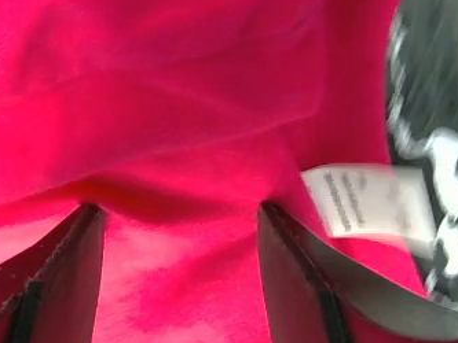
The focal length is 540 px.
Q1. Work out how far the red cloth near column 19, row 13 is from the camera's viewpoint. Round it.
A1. 12 cm.

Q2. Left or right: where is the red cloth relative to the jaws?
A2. Left.

